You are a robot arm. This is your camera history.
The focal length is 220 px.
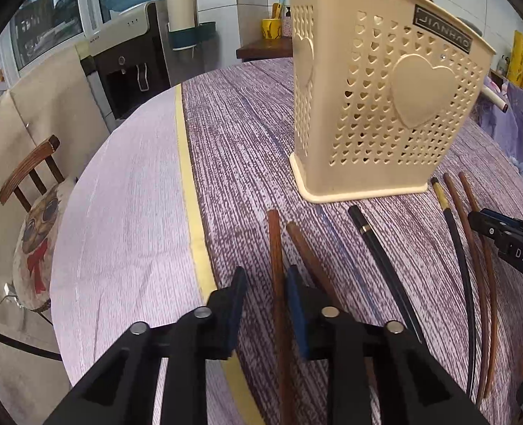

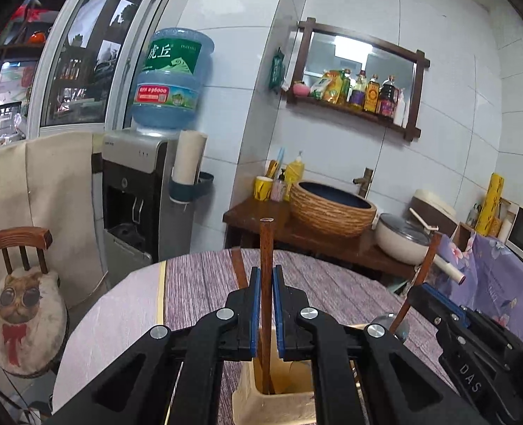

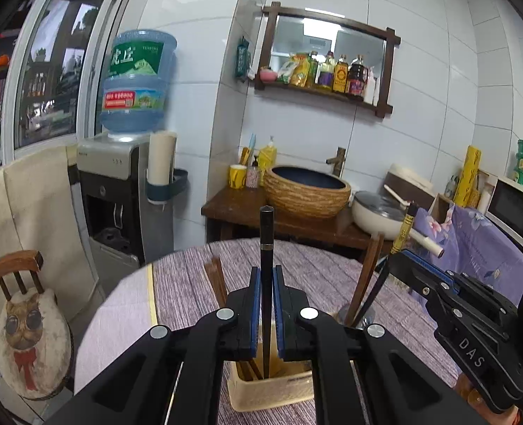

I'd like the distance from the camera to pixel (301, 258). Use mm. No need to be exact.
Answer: 587
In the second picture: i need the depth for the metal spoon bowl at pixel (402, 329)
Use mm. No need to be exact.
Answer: 159
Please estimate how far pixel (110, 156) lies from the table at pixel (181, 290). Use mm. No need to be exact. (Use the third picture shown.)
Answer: 477
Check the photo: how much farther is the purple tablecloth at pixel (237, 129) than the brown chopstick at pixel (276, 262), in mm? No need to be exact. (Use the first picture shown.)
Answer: 98
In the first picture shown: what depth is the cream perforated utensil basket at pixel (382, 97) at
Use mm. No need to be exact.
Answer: 88
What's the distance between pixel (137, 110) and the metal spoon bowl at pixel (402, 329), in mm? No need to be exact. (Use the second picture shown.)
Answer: 866
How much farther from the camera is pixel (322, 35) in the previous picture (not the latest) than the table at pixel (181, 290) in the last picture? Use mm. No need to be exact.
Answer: 459
